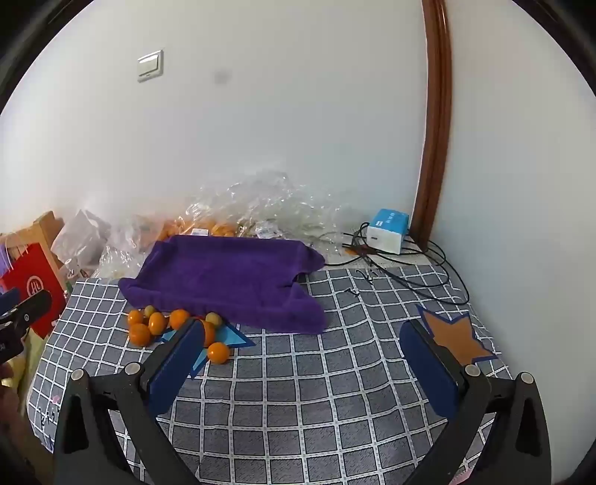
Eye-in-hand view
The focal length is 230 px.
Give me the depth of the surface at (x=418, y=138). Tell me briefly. The surface at (x=418, y=138) sits about 54.4 cm away.
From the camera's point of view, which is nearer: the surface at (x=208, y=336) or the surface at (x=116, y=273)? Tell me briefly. The surface at (x=208, y=336) sits closer.
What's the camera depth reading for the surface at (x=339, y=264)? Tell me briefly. About 49.3 cm from the camera.
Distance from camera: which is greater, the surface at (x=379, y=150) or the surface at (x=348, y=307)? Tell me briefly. That would be the surface at (x=379, y=150).
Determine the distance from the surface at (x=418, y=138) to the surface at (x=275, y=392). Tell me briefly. Looks like 69.4 cm.
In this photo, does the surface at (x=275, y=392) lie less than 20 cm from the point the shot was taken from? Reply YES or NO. NO
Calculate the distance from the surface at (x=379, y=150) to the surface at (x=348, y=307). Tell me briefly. About 44.1 cm.
